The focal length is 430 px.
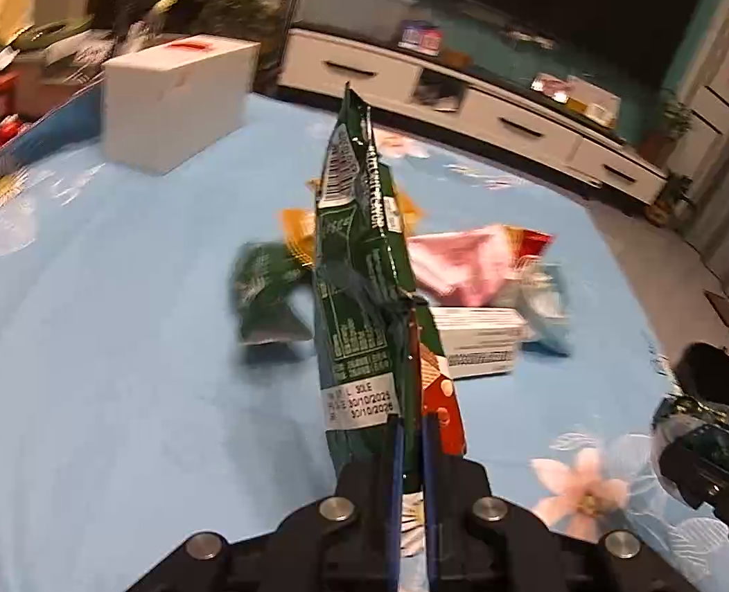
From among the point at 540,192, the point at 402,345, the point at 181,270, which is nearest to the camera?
the point at 402,345

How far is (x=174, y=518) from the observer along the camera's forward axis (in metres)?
0.18

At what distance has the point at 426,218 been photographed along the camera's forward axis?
1.525ft

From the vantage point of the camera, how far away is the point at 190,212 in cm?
37.0

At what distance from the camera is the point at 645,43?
158.2 centimetres

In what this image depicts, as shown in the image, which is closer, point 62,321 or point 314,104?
point 62,321

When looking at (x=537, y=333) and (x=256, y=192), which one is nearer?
(x=537, y=333)

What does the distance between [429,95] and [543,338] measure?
1.76 metres

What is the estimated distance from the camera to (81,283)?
276 millimetres

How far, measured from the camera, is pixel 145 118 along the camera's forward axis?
0.37 metres

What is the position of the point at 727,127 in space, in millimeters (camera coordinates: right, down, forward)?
(2208, -1118, 1781)

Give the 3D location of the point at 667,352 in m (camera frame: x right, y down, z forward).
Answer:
(1.015, 0.181, 1.165)

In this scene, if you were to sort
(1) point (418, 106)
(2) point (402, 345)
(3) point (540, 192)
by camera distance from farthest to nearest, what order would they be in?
(1) point (418, 106), (3) point (540, 192), (2) point (402, 345)

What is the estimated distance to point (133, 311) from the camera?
27.3 centimetres

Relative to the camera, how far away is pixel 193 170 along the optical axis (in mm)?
425

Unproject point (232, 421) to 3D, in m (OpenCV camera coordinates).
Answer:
(-0.079, 0.072, 0.235)

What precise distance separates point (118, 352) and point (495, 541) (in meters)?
0.26

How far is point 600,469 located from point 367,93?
72.26 inches

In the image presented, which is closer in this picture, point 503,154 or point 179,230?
point 179,230

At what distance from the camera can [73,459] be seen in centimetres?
18.6

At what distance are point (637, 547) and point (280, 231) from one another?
0.36m

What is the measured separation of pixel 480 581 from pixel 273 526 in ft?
0.55

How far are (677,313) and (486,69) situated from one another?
57.88 inches
